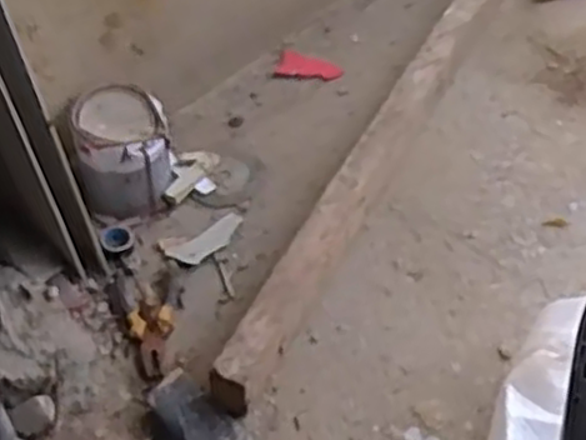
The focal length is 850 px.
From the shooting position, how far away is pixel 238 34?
1.179 m

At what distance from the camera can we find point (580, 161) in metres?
1.081

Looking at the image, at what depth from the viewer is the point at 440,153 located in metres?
1.105

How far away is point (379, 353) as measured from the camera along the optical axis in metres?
0.917

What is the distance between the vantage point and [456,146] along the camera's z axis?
3.666 feet

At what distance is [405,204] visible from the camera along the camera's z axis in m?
1.063

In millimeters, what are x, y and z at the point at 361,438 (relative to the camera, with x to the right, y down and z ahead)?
(68, 214, 850)

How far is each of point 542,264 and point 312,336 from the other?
0.918 feet

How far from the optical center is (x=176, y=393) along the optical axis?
0.871 metres

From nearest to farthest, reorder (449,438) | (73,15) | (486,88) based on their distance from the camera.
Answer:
(449,438) → (73,15) → (486,88)

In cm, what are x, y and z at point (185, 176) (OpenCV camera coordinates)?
(-13.7, -5.5, 108.8)

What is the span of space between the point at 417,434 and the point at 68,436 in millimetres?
346

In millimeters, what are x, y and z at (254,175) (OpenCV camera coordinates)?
(-49, -57, 1087)

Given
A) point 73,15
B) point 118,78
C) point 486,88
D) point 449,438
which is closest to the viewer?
point 449,438

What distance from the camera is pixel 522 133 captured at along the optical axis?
113.2 cm

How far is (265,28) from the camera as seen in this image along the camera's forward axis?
48.15 inches

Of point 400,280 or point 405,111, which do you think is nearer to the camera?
point 400,280

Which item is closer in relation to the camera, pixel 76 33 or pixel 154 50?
pixel 76 33

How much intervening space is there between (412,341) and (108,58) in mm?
493

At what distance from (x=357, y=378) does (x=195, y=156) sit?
1.255 feet

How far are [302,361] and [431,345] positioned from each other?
14.0 cm

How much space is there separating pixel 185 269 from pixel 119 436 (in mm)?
210
